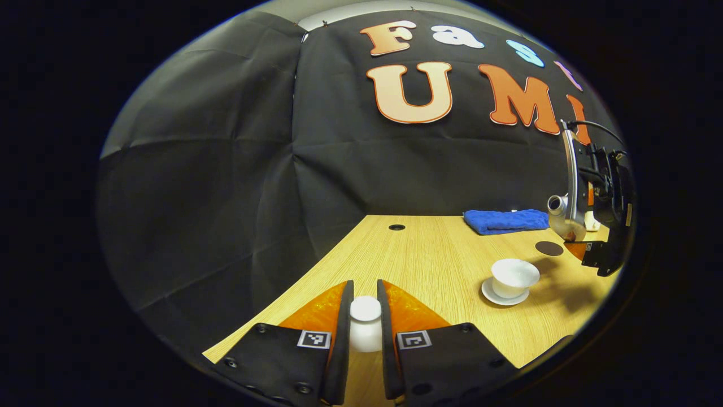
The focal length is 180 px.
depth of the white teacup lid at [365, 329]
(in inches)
3.2
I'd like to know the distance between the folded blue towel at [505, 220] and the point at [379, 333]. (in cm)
57.2
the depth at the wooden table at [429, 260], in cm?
36.7
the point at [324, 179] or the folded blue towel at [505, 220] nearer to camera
folded blue towel at [505, 220]
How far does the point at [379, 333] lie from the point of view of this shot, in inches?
3.1
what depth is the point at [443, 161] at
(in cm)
58.3
